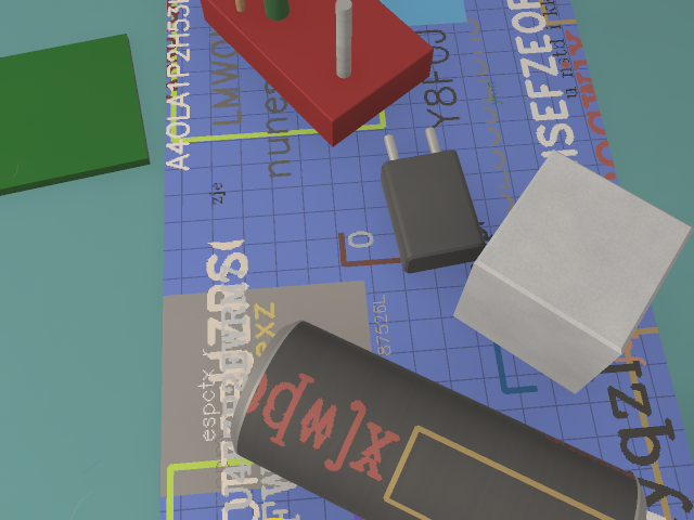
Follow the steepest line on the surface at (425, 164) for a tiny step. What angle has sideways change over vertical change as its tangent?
Around 90 deg
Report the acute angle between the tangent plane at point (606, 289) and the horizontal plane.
Around 0 deg
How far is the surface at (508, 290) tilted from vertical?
Around 1 deg
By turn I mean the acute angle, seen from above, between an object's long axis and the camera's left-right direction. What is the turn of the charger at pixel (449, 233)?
Around 78 deg
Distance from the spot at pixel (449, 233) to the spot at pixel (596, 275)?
Around 69 millimeters
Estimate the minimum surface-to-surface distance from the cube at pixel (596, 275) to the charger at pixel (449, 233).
Around 4 millimeters
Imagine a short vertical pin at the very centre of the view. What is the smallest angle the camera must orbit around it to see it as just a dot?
Around 24 deg
